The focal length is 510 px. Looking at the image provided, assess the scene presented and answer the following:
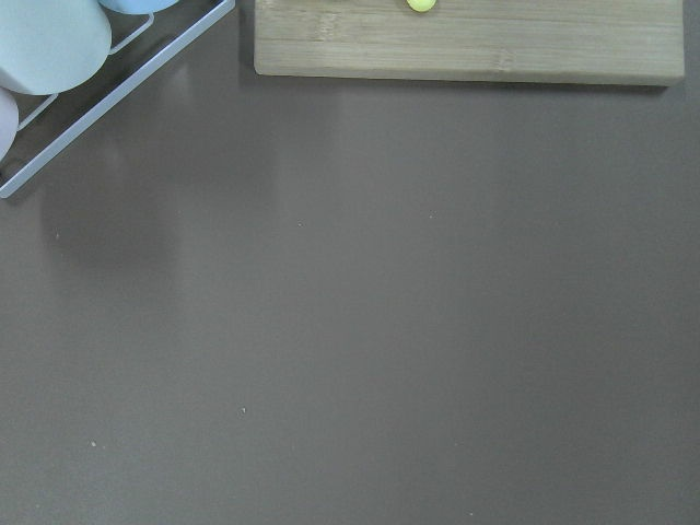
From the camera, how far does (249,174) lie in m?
0.380

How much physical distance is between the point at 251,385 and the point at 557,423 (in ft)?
0.769

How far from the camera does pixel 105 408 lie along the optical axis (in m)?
0.368

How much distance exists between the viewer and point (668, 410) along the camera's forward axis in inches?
15.55

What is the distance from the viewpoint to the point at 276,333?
0.377m

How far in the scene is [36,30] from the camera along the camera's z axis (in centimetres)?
25.7

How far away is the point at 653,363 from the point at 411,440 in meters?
0.198

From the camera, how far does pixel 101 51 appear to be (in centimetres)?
29.4

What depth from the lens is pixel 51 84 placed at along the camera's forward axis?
0.284 metres

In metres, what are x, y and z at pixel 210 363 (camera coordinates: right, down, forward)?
(-0.103, 0.072, 0.374)

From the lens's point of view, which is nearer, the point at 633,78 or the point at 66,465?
the point at 66,465

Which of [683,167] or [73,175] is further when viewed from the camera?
[683,167]

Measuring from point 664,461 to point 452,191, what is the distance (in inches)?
10.50

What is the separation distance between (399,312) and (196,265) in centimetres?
15.5

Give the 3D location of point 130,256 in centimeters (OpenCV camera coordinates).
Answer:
(-16.1, -0.7, 37.2)

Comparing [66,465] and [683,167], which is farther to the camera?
[683,167]

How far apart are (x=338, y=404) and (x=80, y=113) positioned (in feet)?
0.937

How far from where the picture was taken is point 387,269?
38.4 centimetres

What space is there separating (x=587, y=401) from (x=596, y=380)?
18mm

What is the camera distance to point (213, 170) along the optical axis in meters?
0.378

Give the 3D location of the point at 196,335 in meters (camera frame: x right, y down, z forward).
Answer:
(-0.113, 0.051, 0.374)
